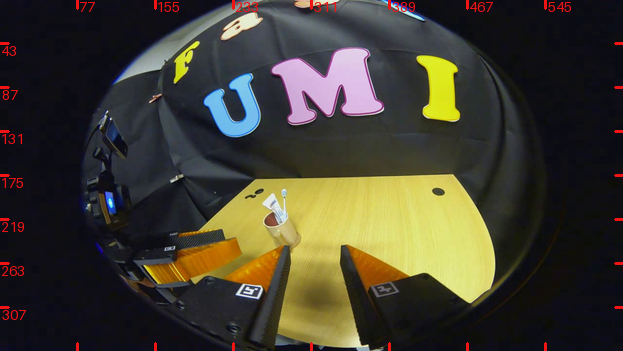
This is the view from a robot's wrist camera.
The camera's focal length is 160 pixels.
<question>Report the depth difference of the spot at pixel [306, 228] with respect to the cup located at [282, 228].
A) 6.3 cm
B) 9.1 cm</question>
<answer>B</answer>
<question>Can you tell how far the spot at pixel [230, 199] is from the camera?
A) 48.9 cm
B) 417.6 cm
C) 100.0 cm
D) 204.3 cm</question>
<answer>C</answer>
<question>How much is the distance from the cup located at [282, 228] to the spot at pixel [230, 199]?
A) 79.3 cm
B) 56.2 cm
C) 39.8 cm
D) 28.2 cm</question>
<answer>A</answer>
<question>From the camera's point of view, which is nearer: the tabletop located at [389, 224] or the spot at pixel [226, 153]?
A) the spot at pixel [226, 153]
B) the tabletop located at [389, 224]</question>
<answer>B</answer>
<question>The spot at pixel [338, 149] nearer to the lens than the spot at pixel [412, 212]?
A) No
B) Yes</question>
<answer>A</answer>
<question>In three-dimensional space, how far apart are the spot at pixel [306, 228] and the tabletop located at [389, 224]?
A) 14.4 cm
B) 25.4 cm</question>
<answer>B</answer>
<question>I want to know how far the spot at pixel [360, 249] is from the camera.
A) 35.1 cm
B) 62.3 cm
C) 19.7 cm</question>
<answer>A</answer>
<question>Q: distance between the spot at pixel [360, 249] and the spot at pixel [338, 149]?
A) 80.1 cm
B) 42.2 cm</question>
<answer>B</answer>
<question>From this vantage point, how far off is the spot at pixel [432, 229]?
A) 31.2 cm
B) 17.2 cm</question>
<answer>A</answer>
